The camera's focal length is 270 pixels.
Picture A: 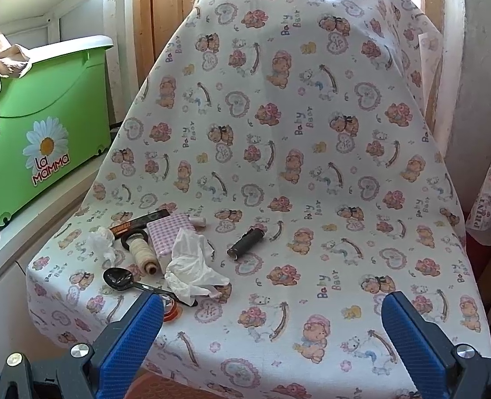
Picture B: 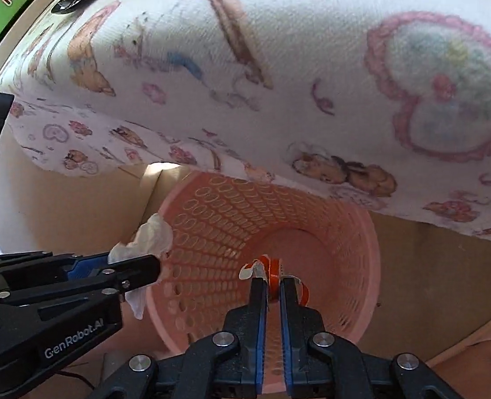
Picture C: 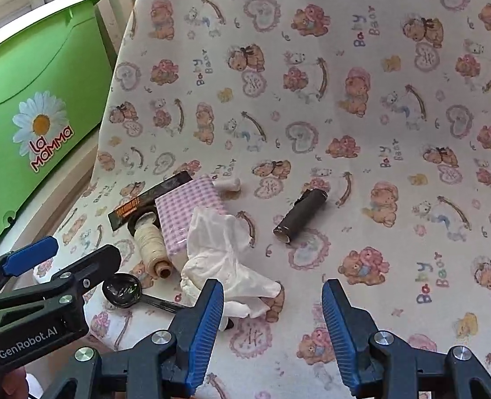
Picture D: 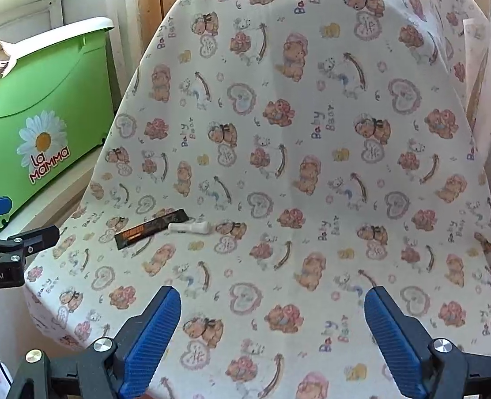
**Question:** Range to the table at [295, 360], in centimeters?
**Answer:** 18.6 centimetres

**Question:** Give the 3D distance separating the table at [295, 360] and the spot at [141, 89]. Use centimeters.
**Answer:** 33.4 centimetres

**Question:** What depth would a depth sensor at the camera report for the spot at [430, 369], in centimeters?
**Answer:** 5.3 centimetres

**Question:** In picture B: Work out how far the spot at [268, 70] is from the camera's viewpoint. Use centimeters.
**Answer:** 5.2 centimetres

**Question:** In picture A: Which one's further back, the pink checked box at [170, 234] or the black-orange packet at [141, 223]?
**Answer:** The black-orange packet

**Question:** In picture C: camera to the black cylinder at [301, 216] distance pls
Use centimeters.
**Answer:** 19.1 centimetres

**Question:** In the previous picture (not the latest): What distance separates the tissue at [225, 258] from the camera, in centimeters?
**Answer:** 16.5 centimetres

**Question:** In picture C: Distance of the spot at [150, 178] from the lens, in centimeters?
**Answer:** 30.7 centimetres

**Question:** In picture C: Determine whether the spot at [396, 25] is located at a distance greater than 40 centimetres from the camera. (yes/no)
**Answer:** No

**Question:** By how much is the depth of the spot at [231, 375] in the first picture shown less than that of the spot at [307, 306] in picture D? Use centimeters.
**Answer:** 4.0 centimetres

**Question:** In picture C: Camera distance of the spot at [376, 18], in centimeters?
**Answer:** 17.0 centimetres

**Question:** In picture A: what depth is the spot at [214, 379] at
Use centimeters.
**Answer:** 20.0 centimetres

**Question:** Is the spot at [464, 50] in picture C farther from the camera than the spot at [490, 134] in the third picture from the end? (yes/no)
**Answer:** Yes

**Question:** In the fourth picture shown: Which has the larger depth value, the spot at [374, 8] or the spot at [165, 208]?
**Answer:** The spot at [165, 208]

